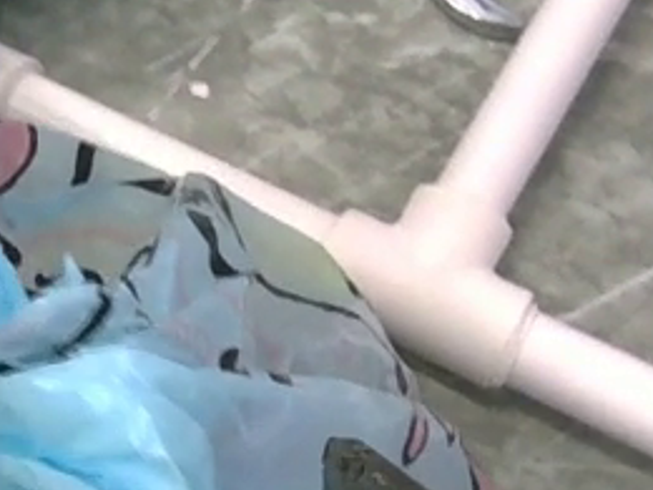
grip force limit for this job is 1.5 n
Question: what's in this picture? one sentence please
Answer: white plastic pipes joined by a t-shaped fitting lie over a mottled grey-green floor, next to a crinkly see-through plastic bag with dark printed lines and something light blue showing.

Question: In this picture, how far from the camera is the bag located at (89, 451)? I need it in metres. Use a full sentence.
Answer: The distance from the camera to the bag located at (89, 451) is 0.152 m.

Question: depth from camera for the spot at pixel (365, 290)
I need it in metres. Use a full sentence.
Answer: The image puts the spot at pixel (365, 290) at a depth of 0.356 m.

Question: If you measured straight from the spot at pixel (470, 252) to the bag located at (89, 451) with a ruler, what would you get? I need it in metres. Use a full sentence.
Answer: The bag located at (89, 451) lies at a distance from the spot at pixel (470, 252) of about 0.222 m.

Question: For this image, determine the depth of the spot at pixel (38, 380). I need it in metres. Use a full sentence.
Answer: The estimated depth of the spot at pixel (38, 380) from the camera is 0.153 m.

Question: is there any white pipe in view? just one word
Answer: yes

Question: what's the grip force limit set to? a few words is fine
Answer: 1.5 n

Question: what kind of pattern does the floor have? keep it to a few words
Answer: mottled, marble-like grey-green

